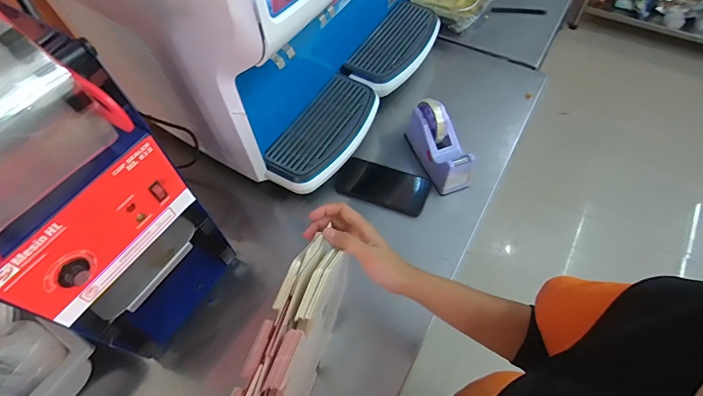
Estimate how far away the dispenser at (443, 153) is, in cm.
75.2
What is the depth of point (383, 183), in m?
0.757
